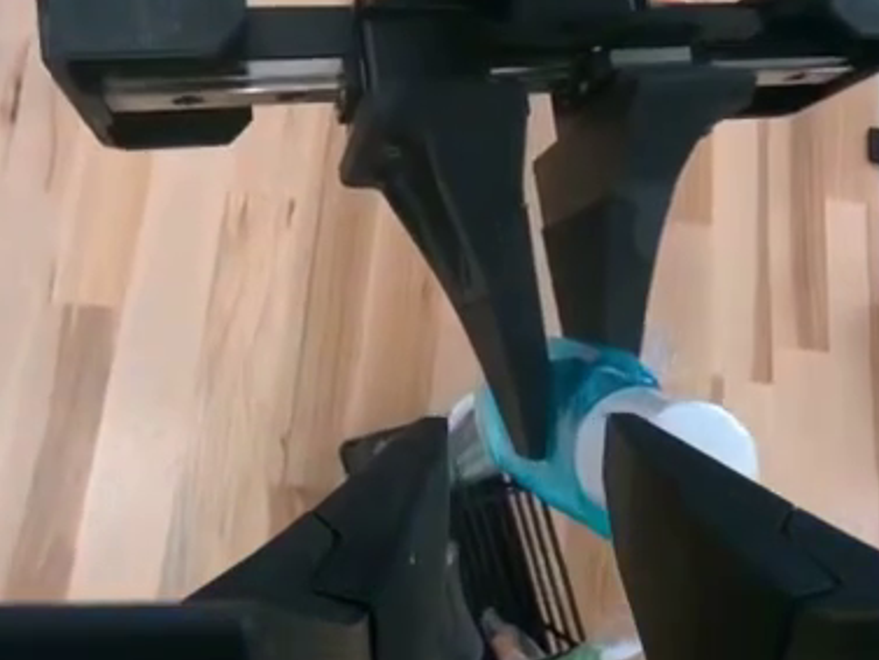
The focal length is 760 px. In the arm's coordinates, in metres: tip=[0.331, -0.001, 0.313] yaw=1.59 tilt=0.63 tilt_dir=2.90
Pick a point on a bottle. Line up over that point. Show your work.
Bottle: pixel (605, 381)
Spot straight below the gripper: (381, 488)
Error right in the picture ≈ 0.020 m
Error up in the picture ≈ 0.013 m
Picture right, in the arm's axes = (cos(yaw), sin(yaw)) = (cos(1.59), sin(1.59)) = (-0.019, 1.000)
Picture up, in the arm's axes = (-sin(yaw), cos(yaw)) = (-1.000, -0.019)
Move = error right × picture right + error up × picture up = 0.020 × (-0.019, 1.000) + 0.013 × (-1.000, -0.019) = (-0.013, 0.020) m
New position = tip + move = (0.331, -0.001) + (-0.013, 0.020) = (0.318, 0.019) m
Length of the move = √((-0.013)² + 0.020²) = 0.024 m
Already lined up (within 0.02 m)? 0.024 ≥ 0.02, so no
